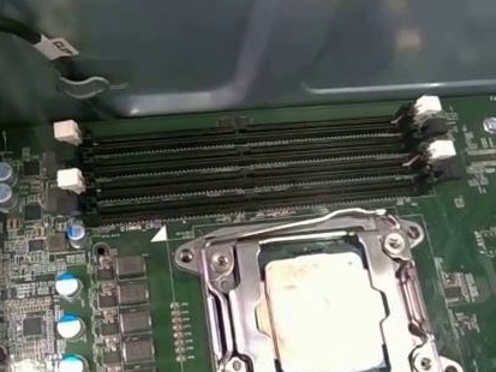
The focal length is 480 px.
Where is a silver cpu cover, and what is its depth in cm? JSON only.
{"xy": [321, 329], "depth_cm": 17.3}
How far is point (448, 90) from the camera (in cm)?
21.6
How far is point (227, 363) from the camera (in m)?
0.171
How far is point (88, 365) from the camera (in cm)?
17.0
